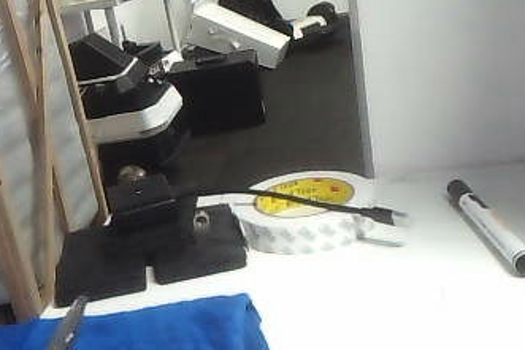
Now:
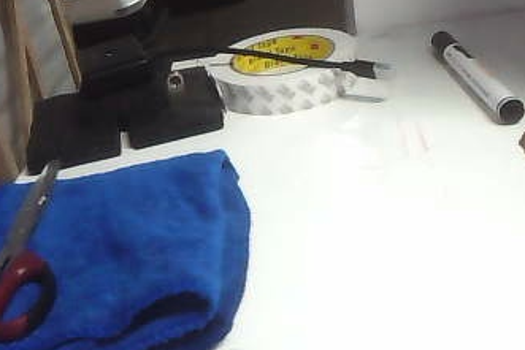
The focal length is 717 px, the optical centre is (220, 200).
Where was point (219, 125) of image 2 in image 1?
[242, 264]
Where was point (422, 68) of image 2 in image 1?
[439, 215]
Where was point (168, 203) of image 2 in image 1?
[193, 347]
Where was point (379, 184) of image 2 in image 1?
[399, 333]
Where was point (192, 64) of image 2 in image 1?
[217, 200]
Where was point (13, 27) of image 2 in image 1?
[42, 146]
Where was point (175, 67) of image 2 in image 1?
[200, 203]
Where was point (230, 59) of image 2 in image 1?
[253, 199]
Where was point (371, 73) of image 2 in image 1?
[389, 220]
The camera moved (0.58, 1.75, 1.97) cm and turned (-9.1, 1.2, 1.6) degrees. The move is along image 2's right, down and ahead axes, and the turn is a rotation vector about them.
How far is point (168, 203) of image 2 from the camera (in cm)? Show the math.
Same point in image 1: (193, 347)
Lens distortion: small
Corrected for the turn = (193, 347) rotated by (9.1, -1.2, -1.6) degrees = (181, 232)
Shift in y = 232 - 203 = 29 px
Pixels from centre = 232 - 200 = 32 px
Depth = (focal length * move down - pixels from centre * move ahead) / shift = (717 * 1.75 - 32 * 1.97) / 29 = (1254.75 - 63.04) / 29 = 1191.71 / 29 = 41.1 cm
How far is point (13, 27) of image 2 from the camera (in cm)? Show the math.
Same point in image 1: (42, 146)
Lens distortion: small
Corrected for the turn = (42, 146) rotated by (9.1, -1.2, -1.6) degrees = (18, 34)
Shift in y = 34 - 27 = 7 px, too small to triangulate
Depth by eye ≈ 234.1 cm
